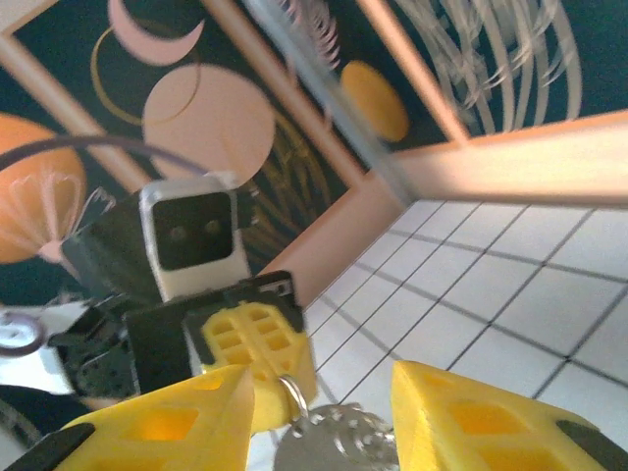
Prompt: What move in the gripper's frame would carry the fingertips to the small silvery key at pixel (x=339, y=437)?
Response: Right: 7 millimetres, down: 58 millimetres, forward: 28 millimetres

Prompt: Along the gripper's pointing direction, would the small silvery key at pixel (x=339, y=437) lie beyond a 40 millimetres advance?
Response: No

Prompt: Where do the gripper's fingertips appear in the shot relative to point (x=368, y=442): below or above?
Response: Above

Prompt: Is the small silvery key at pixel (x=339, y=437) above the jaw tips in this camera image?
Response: No

